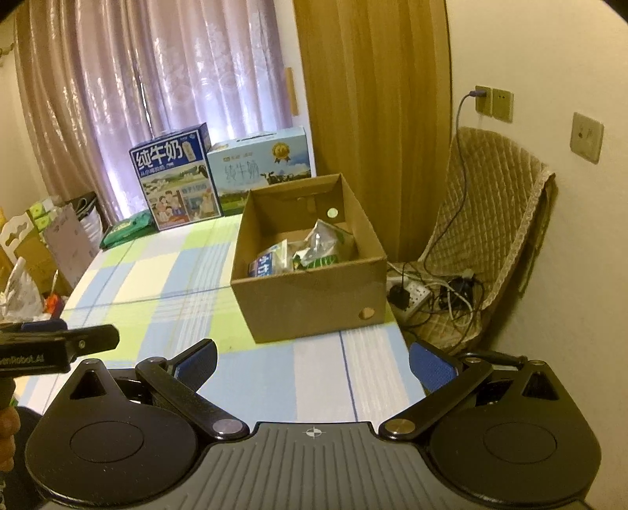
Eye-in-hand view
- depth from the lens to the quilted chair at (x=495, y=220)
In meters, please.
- 0.679 meters
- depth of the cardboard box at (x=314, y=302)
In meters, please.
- 0.411 meters
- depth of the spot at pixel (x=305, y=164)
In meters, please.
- 0.761 meters
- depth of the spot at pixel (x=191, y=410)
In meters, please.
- 0.060 meters
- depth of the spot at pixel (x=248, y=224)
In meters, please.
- 0.557 meters
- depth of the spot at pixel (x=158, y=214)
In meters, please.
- 0.793 meters
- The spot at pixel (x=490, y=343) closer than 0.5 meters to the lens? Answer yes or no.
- No
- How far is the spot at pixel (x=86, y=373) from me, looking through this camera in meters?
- 0.064 meters
